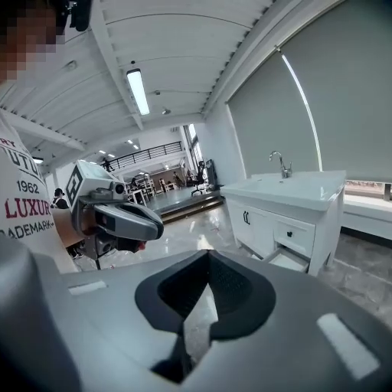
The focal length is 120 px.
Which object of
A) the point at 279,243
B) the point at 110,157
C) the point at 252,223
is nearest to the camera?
the point at 279,243

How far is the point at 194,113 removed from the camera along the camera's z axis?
3.386 m

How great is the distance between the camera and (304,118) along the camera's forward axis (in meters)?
0.981

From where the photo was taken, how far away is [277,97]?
3.946ft

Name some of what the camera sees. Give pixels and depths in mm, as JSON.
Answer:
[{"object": "drawer", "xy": [288, 262], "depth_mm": 597}]

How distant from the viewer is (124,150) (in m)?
4.211

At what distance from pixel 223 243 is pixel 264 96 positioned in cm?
255.6

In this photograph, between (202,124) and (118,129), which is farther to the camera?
(202,124)

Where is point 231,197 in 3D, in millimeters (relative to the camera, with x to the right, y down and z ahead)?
(370, 13, 1165)

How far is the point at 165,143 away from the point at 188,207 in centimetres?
282.4

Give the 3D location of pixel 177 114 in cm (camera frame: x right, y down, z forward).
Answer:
(-62.6, -254.9, 321.0)

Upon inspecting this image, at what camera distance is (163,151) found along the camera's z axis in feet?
14.487

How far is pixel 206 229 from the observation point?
218.6cm

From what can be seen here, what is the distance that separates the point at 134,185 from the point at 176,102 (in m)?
3.220

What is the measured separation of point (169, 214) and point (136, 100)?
2803mm

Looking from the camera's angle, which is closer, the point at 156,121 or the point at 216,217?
the point at 216,217

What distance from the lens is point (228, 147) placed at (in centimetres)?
284.5

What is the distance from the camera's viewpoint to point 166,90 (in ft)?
6.526
